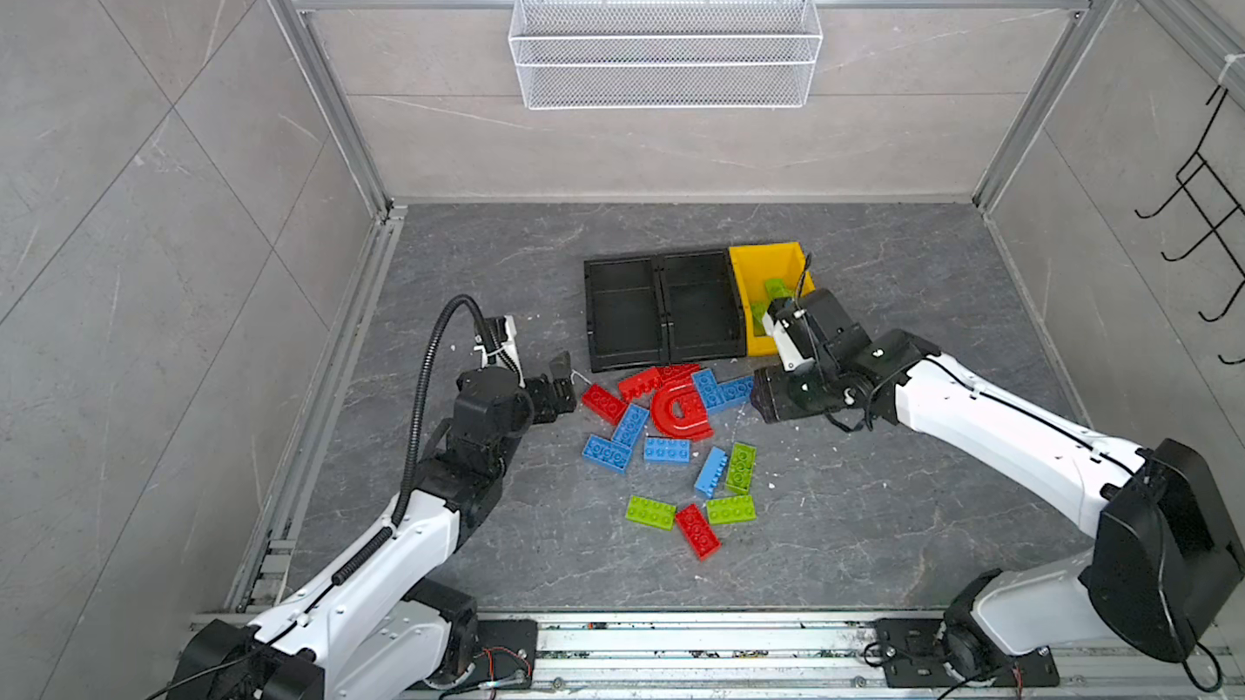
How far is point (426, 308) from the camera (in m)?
1.08
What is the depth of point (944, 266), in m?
1.14
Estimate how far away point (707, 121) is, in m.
1.13
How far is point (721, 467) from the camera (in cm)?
87.8
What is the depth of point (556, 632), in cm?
77.8
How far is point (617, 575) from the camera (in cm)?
81.0
